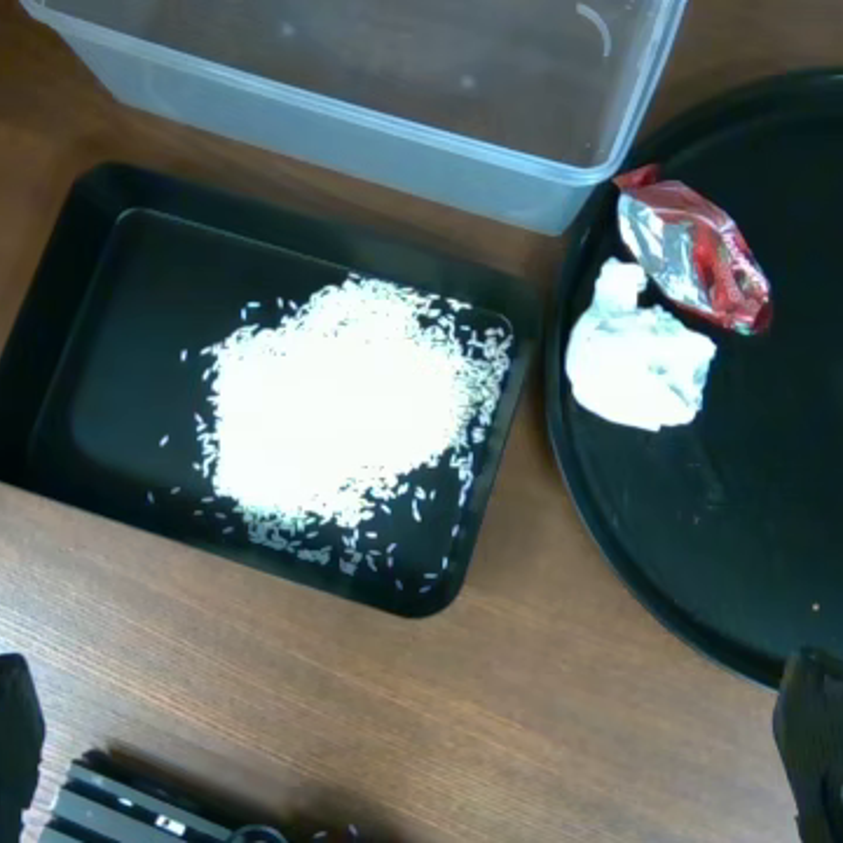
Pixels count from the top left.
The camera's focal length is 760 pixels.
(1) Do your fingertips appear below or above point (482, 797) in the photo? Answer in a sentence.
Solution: The fingertips appear above point (482, 797) in the photo.
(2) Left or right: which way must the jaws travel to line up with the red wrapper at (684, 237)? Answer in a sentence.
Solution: The red wrapper at (684, 237) is positioned to the gripper's right.
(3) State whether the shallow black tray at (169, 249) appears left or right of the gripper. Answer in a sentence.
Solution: In this image, the shallow black tray at (169, 249) sits on the gripper's left.
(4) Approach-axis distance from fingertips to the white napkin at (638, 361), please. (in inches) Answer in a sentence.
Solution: The axial distance from the jaws to the white napkin at (638, 361) is 12.0 in.
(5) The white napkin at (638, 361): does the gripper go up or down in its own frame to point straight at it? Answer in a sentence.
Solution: In the gripper's own frame, pointing straight at the white napkin at (638, 361) requires the gripper to move down.
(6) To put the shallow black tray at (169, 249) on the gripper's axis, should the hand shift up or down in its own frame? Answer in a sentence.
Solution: To aim directly at the shallow black tray at (169, 249), the end effector must shift, in its own frame, down.
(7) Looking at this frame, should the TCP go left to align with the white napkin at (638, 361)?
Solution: nope
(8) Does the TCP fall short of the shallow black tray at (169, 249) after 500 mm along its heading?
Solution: nope
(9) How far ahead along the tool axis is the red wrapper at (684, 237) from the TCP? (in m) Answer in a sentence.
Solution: The approach-axis offset between the TCP and the red wrapper at (684, 237) is 0.338 m.
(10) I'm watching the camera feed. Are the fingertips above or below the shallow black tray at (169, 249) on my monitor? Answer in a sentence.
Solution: In the photo, the fingertips are below the shallow black tray at (169, 249).
